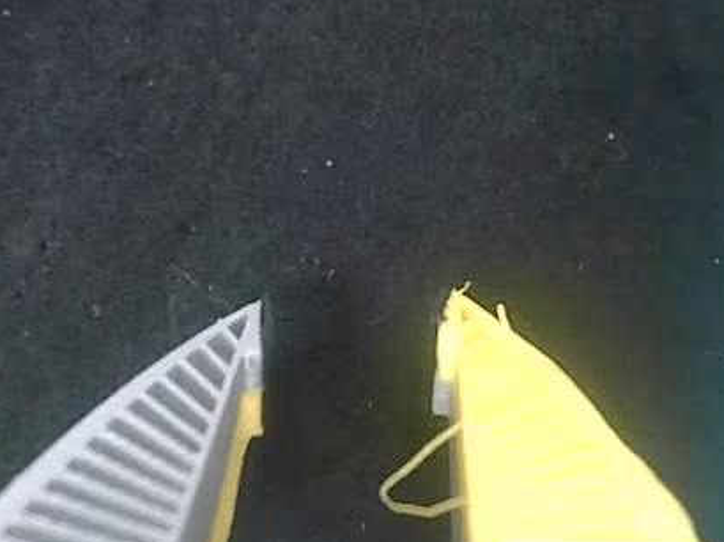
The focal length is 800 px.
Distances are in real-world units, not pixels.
distance from the spot at pixel column 234, row 34 to the spot at pixel column 184, row 395 is roughly 6.3 cm
The distance from the camera to the spot at pixel column 484, row 263 is 14.4 cm.
The spot at pixel column 110, row 312 appears at a camera distance of 13.3 cm.
When the spot at pixel column 510, row 192 and the spot at pixel column 184, row 395 are compared by distance to the camera, the closer is the spot at pixel column 184, row 395.
Between the spot at pixel column 110, row 312 and the spot at pixel column 130, row 117, the distance is 3.2 cm.
Measured from the camera, the spot at pixel column 234, row 34 is 13.4 cm away.
The spot at pixel column 130, row 117 lies at roughly 13.1 cm from the camera.
The spot at pixel column 2, row 30 lies at a distance from the spot at pixel column 484, row 263 of about 8.9 cm.
